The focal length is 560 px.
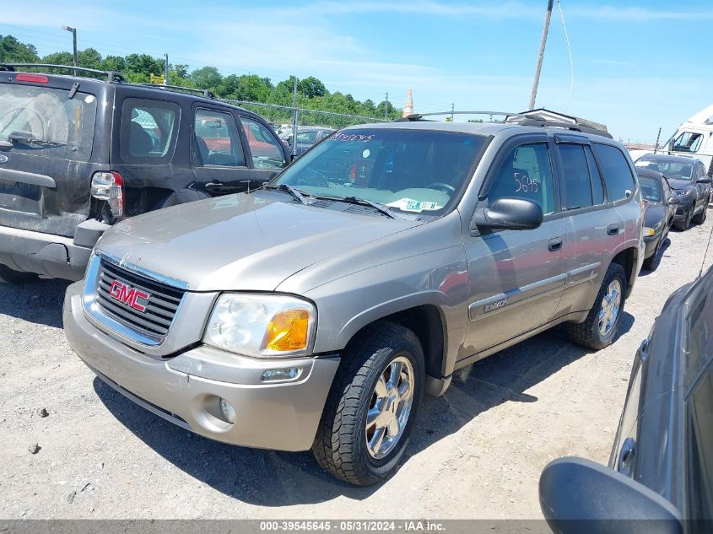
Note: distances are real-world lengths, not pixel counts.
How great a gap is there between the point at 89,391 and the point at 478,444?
2475mm

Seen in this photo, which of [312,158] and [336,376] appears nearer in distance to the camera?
[336,376]

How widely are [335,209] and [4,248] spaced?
8.56 feet

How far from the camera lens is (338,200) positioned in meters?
3.57

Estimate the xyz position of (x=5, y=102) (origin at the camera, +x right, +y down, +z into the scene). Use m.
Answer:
(-2.82, -1.32, 4.53)

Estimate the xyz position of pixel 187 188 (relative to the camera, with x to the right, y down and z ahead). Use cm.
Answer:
(-147, -68, 489)

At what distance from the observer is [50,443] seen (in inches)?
120

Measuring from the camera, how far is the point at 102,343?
2789 mm

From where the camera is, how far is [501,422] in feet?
12.1

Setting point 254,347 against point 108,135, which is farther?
point 108,135

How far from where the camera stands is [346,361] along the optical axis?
8.79ft

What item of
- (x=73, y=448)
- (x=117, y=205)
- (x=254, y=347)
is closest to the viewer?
(x=254, y=347)

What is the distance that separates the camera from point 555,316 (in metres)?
4.31

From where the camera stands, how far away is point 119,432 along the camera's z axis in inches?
126

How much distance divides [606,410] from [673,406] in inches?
98.5

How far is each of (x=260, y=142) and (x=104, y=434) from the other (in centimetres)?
376

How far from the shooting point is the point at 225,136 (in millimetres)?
5621

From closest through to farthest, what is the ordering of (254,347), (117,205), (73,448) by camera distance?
(254,347) → (73,448) → (117,205)

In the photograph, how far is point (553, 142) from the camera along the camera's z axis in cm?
420

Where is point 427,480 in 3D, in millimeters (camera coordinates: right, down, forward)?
(382, 1150, 3031)

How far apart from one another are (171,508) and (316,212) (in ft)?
5.70

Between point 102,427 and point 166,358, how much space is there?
107 centimetres

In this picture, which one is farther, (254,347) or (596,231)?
(596,231)
